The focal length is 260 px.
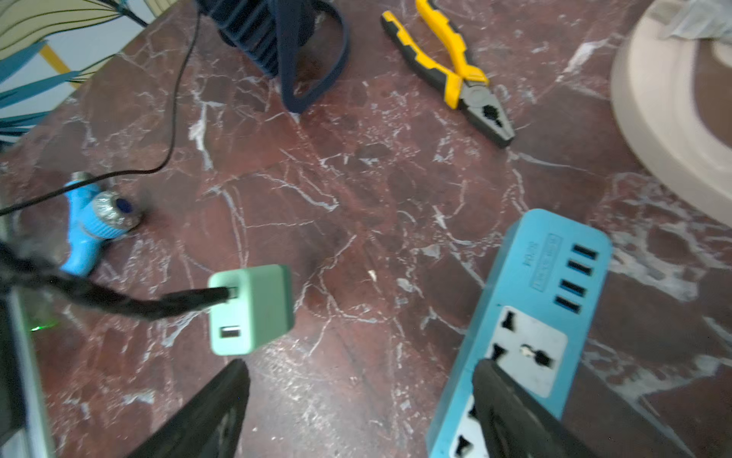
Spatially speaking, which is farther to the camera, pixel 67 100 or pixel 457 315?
pixel 67 100

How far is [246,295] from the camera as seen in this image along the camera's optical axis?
140 mm

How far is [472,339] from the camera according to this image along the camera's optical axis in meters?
0.159

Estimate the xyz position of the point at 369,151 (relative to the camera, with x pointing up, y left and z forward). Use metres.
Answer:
(0.063, -0.009, 0.235)

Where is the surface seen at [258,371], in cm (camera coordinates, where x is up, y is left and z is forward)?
(-10.7, 8.0, 20.2)

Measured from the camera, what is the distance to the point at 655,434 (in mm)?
146

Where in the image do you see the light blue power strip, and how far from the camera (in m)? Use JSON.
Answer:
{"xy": [535, 317], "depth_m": 0.149}

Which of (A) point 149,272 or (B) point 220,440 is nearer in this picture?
(B) point 220,440

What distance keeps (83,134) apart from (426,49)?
435mm

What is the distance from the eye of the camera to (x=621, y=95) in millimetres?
190

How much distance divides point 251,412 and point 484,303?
0.609 feet

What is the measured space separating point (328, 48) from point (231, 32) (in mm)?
118

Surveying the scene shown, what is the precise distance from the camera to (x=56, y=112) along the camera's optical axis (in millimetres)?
360

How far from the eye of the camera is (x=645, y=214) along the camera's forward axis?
17.6cm

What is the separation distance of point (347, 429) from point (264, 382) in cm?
7.1

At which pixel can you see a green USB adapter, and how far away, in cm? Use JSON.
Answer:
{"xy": [252, 309], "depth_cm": 14.0}

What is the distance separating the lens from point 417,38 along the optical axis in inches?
10.21

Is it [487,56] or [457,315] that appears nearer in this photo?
[457,315]

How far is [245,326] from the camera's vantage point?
13.8 cm
